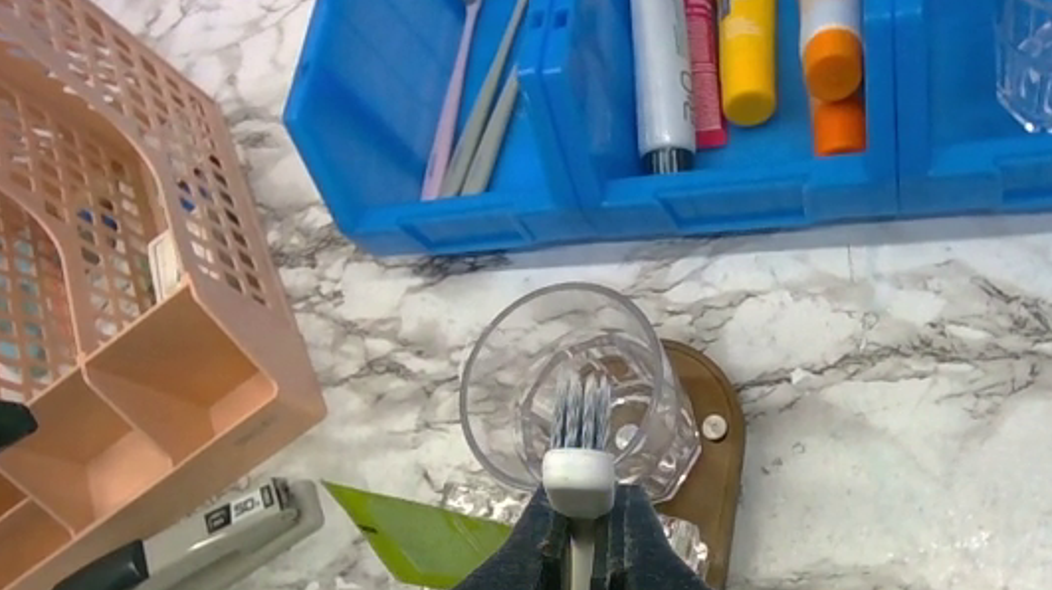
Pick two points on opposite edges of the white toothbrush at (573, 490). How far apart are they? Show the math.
Actual size ≈ 1.0 cm
Edges: (545, 490), (613, 490)
Apparent size = 613 - 545 = 68 px
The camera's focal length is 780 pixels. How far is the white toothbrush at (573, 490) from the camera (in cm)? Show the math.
Depth = focal length * actual size / apparent size = 780 * 1.0 / 68 = 11.5 cm
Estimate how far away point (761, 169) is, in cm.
36.4
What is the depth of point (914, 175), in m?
0.337
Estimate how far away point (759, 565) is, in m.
0.362
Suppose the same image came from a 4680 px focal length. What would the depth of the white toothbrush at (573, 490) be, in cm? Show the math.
Depth = focal length * actual size / apparent size = 4680 * 1.0 / 68 = 68.8 cm
